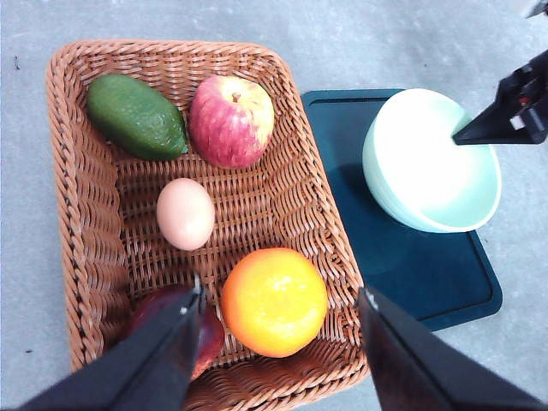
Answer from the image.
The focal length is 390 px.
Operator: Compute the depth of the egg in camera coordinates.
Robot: About 0.292 m.
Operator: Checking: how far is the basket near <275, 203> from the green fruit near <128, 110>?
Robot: About 0.143 m.
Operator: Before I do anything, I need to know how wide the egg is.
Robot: About 0.043 m.
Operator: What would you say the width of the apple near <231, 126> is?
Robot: About 0.066 m.
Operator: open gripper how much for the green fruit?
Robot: About 0.053 m.
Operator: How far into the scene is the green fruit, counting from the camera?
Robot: About 0.295 m.
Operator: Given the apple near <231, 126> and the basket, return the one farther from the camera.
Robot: The basket.
